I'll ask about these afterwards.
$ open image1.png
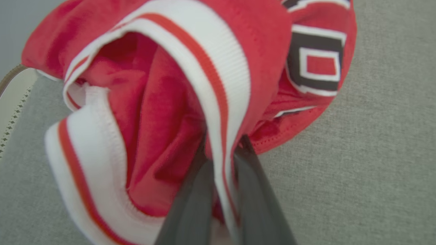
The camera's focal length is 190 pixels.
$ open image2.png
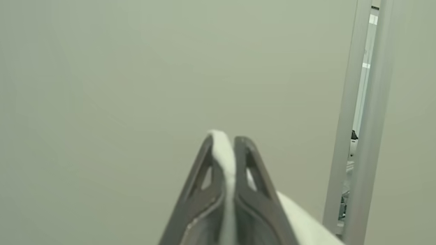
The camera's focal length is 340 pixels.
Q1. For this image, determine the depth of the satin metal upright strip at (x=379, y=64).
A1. 62.1 cm

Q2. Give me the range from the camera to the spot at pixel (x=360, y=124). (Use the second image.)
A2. 62.4 cm

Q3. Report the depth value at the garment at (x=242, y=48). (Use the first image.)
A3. 7.2 cm

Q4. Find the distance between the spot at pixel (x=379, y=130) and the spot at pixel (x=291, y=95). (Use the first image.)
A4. 7.0 cm

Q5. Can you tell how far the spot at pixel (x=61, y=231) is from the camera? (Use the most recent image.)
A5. 53.8 cm

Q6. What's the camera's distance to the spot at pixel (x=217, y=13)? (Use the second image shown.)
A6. 59.0 cm

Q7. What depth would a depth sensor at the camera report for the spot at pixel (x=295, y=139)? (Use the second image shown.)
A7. 60.3 cm

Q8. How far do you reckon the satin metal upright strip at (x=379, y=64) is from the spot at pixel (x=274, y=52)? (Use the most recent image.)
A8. 19.6 cm

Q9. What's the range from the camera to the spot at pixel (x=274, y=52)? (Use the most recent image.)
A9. 60.5 cm

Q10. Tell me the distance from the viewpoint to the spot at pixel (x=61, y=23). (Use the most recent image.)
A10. 55.3 cm

